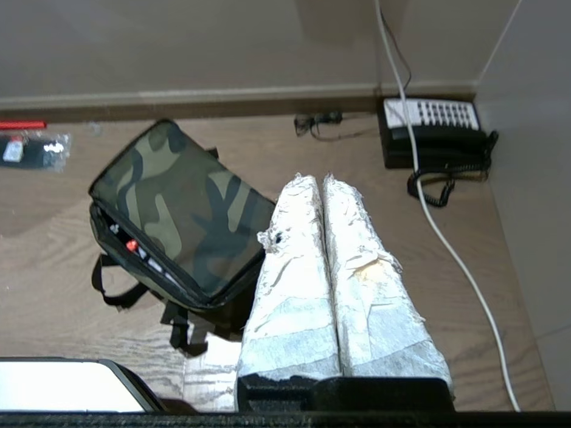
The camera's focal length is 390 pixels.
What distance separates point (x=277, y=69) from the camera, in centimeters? 82.4 centimeters
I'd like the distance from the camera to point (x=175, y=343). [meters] 0.687 meters
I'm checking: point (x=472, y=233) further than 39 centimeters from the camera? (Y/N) Y
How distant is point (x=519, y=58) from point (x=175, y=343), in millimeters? 799 millimeters
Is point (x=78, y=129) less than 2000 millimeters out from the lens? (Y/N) Y
